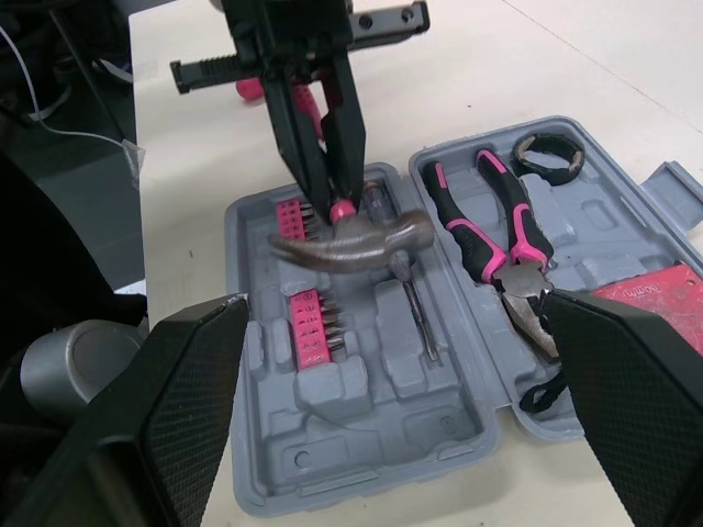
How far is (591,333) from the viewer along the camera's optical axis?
8.0 cm

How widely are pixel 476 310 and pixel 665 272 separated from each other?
9.4 centimetres

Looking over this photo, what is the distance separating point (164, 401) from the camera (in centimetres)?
6.0

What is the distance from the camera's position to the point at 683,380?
0.06m

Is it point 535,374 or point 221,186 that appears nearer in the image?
point 535,374

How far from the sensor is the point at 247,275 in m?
0.26

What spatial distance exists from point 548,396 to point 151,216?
11.51 inches

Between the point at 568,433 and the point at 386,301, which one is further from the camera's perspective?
the point at 386,301

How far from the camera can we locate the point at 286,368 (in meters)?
0.22

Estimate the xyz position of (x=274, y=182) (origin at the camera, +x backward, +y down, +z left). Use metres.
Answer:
(-0.325, -0.061, 0.062)

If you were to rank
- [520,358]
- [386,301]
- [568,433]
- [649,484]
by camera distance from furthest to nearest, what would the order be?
[386,301] > [520,358] > [568,433] > [649,484]

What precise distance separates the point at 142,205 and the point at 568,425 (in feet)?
1.05

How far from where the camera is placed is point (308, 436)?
0.655 feet

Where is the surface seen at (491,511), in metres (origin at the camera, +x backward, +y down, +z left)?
(-0.176, 0.102, -0.055)

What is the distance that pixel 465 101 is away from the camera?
0.35 meters

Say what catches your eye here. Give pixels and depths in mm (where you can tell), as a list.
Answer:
- pink-handled pliers (521,279): 225 mm
- open grey plastic tool case (374,440): 191 mm
- slim screwdriver (412,301): 229 mm
- small black ring (546,158)

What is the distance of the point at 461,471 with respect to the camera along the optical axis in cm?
18.8

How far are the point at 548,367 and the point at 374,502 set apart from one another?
0.10 meters
